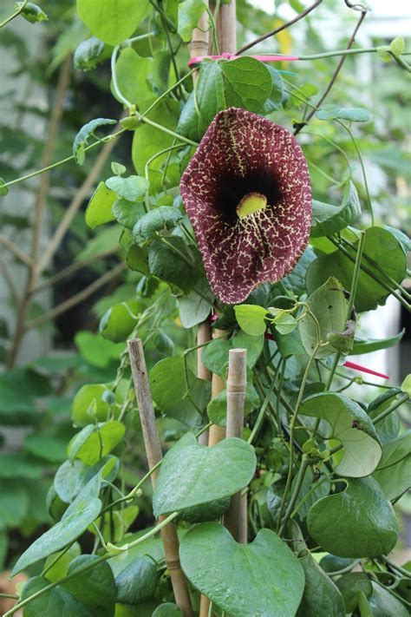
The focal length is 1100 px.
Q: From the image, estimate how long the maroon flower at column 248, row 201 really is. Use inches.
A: 4.3 in
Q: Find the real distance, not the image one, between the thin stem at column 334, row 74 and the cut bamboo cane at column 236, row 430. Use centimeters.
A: 25.7 cm
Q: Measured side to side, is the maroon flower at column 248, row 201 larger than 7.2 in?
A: nope
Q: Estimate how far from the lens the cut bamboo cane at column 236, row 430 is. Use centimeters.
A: 63.6 cm
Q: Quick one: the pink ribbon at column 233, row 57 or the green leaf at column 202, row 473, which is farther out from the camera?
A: the pink ribbon
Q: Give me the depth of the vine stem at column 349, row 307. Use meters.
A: 0.635 m
